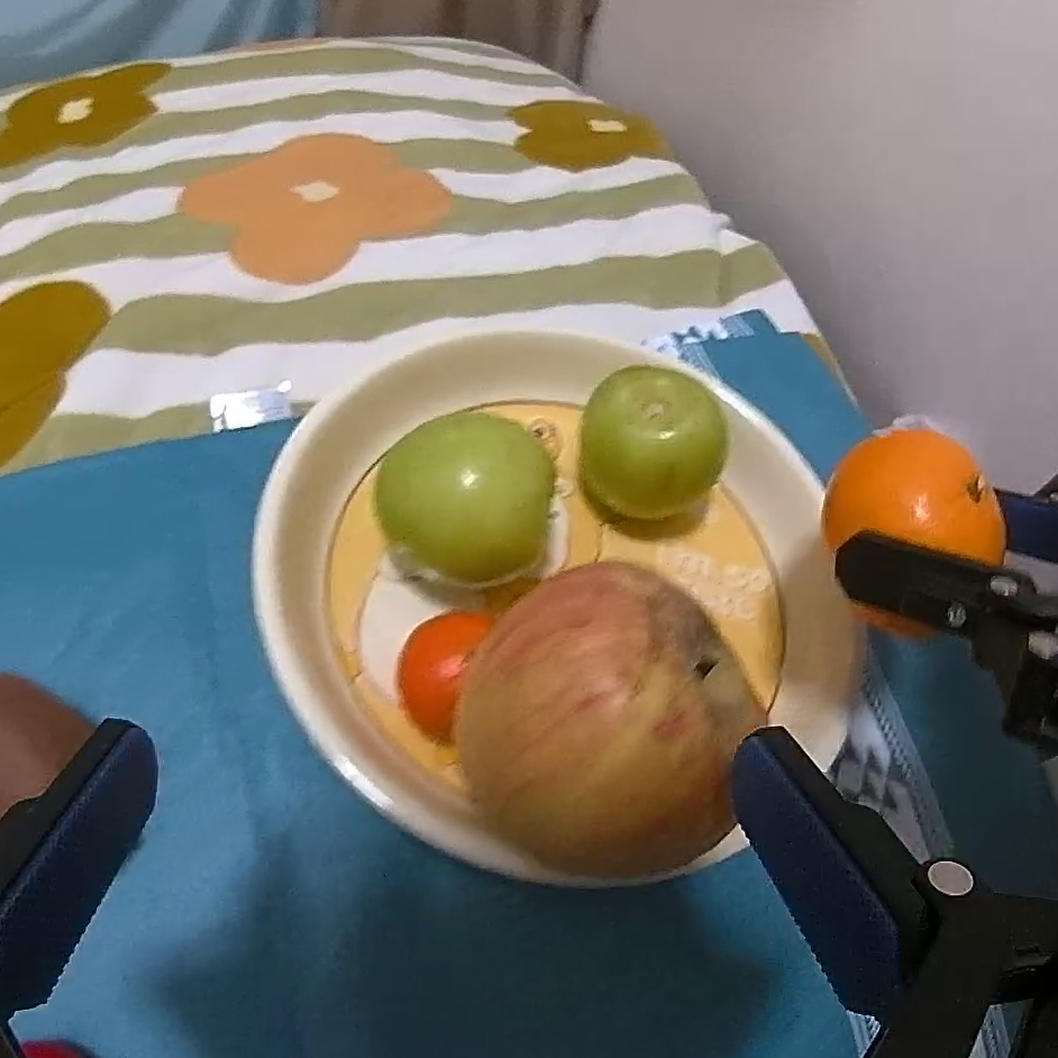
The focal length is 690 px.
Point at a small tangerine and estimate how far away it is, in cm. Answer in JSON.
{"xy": [436, 669], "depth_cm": 18.2}
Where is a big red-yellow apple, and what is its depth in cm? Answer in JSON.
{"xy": [603, 721], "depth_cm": 12.0}
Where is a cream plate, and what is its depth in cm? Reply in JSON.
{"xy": [293, 472], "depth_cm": 21.1}
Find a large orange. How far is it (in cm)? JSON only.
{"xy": [913, 508], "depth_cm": 14.7}
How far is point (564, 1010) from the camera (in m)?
0.161
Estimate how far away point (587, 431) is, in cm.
23.1
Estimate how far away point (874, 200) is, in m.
0.675
